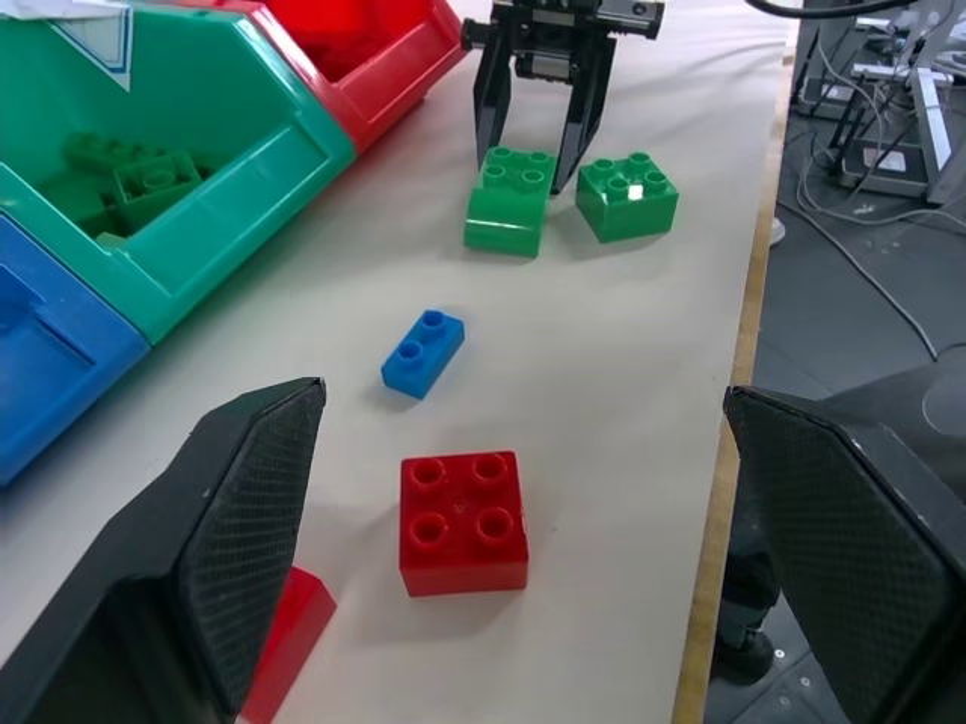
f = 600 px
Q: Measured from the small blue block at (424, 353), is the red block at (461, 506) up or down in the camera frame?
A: Down.
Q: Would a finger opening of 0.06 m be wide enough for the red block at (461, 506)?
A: Yes.
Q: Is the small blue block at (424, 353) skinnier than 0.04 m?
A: Yes.
